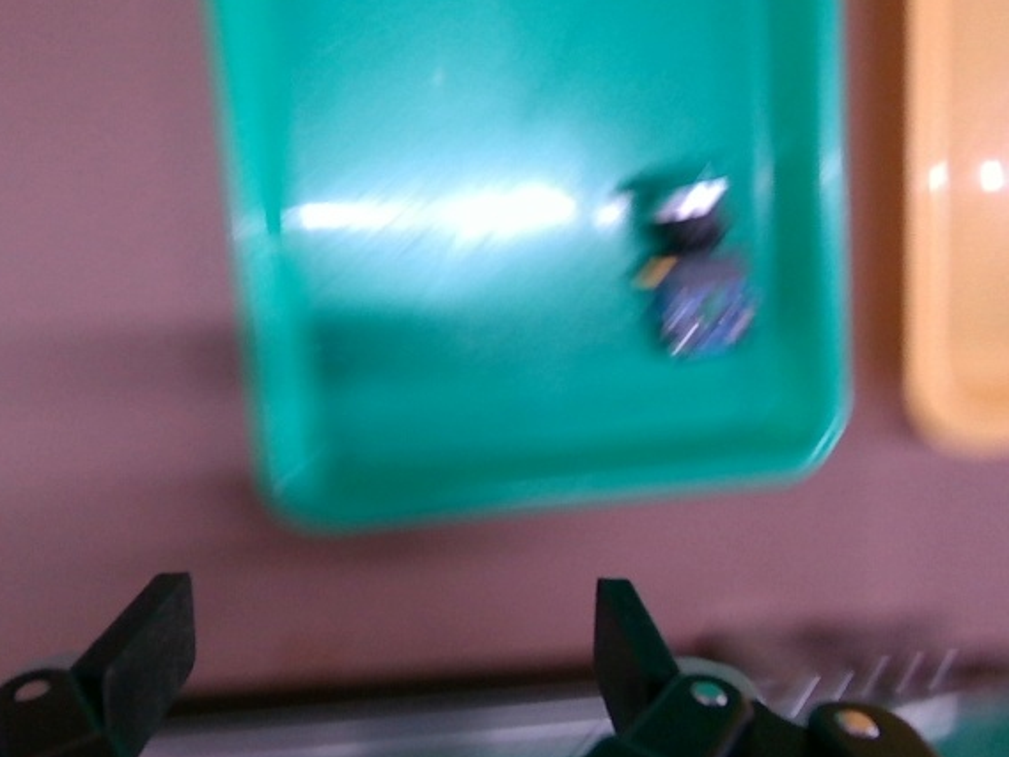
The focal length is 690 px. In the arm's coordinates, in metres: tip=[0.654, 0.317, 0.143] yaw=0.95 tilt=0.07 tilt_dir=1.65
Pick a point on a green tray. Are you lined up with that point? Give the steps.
Green tray: at (447, 87)
Going straight down, the gripper lands at: (401, 457)
Gap right in the picture ≈ 0.022 m
Gap up in the picture ≈ 0.161 m
Picture right, in the arm's axes = (cos(yaw), sin(yaw)) = (cos(0.95), sin(0.95)) = (0.582, 0.813)
Picture up, in the arm's axes = (-sin(yaw), cos(yaw)) = (-0.813, 0.582)
Move = gap right × picture right + gap up × picture up = 0.022 × (0.582, 0.813) + 0.161 × (-0.813, 0.582) = (-0.118, 0.112) m
New position = tip + move = (0.654, 0.317) + (-0.118, 0.112) = (0.536, 0.429) m
Distance to move = √((-0.118)² + 0.112²) = 0.163 m
Lined up (within 0.02 m)? 0.163 ≥ 0.02, so no
